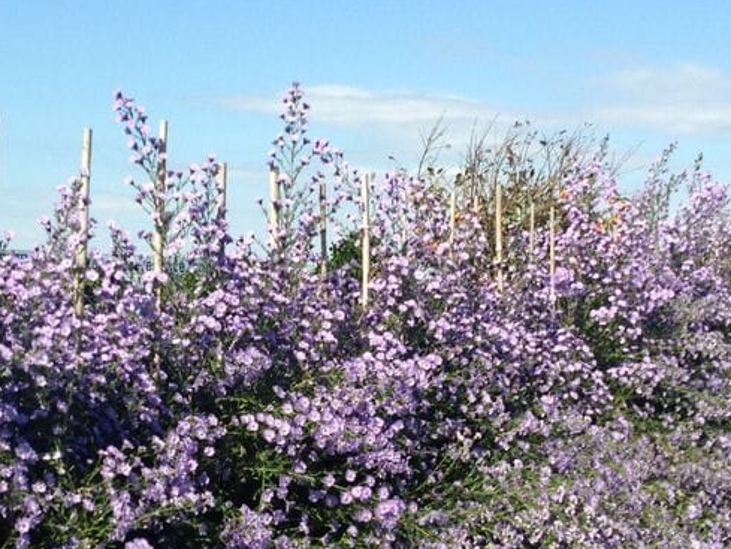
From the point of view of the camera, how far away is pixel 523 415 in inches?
209

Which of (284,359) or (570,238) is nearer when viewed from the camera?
(284,359)

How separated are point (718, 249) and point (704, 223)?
1.32 feet

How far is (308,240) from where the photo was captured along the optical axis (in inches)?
206

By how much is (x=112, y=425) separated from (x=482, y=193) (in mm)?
6698

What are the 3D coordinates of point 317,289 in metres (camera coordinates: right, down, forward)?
(-0.18, 0.06, 4.92)

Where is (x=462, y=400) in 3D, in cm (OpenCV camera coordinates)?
(39, 51, 517)

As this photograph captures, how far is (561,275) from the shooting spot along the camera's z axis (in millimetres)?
6686

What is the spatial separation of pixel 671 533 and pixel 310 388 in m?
1.38

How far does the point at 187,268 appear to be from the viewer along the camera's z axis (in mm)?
4391

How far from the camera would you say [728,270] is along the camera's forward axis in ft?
30.1

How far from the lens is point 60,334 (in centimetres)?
344

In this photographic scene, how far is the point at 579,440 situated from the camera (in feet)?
16.8

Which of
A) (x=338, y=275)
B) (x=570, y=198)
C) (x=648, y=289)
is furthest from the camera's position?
(x=570, y=198)

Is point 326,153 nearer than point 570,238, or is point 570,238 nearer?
point 326,153

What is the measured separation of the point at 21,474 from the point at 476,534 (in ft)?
5.20

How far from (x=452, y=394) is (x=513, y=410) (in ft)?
1.86

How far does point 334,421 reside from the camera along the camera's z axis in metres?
3.98

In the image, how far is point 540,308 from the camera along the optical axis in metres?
6.54

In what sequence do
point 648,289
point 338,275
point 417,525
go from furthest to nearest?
point 648,289 > point 338,275 > point 417,525

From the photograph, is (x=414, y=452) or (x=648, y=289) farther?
(x=648, y=289)

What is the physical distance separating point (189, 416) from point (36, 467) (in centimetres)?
49

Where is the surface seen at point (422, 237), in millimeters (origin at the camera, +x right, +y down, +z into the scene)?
(294, -193, 6646)
